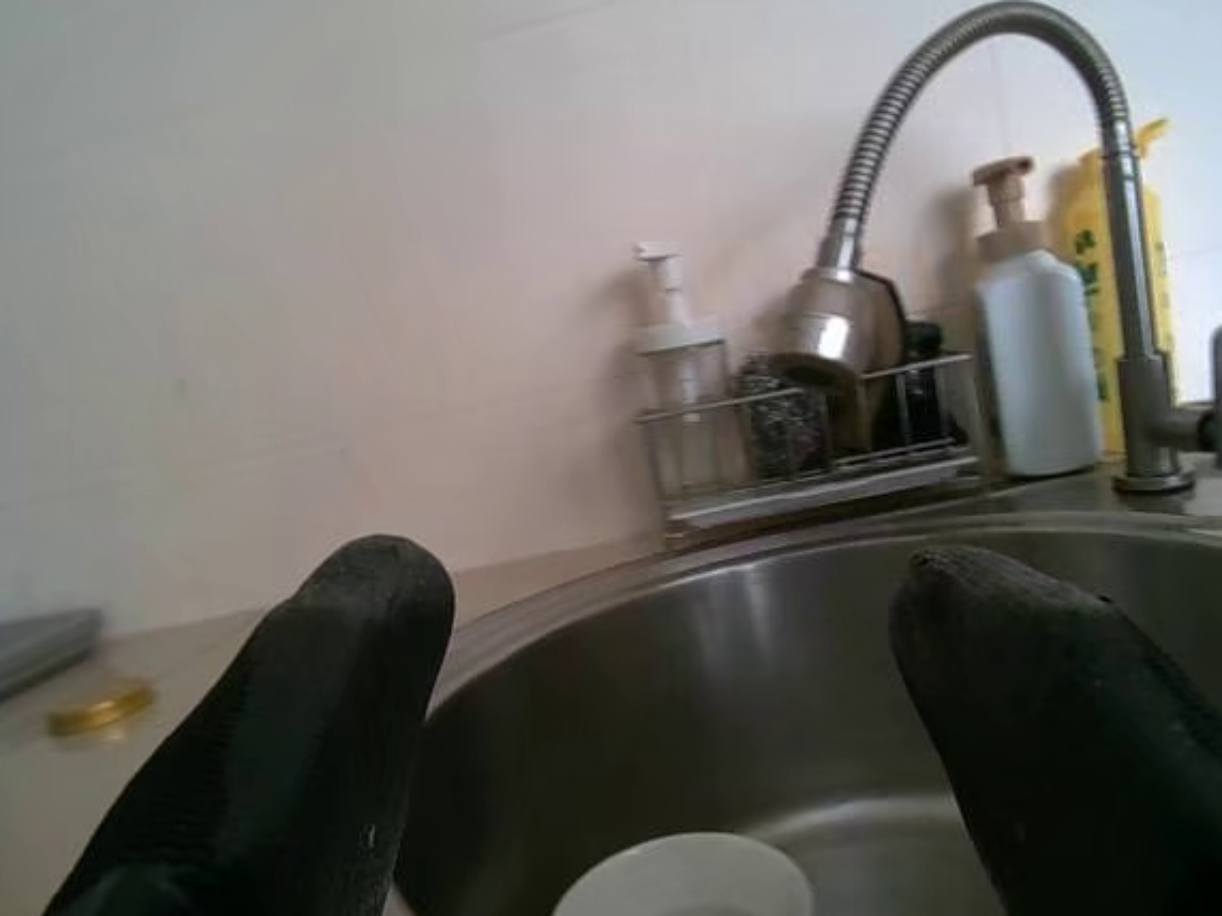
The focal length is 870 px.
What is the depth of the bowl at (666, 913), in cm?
39.0
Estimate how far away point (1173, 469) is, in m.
0.457
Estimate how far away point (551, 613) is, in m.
0.468
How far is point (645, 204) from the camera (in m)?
0.564
